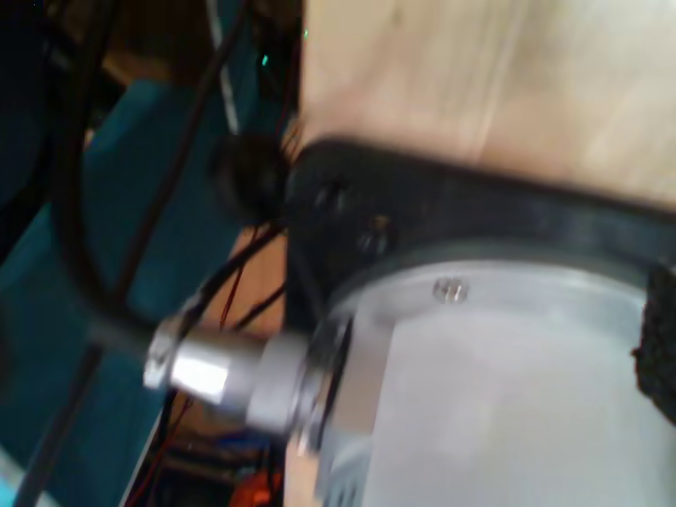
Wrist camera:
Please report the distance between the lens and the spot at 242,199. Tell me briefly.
From the lens, the spot at 242,199 is about 167 mm away.
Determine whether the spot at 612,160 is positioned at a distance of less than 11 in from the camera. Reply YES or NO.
YES
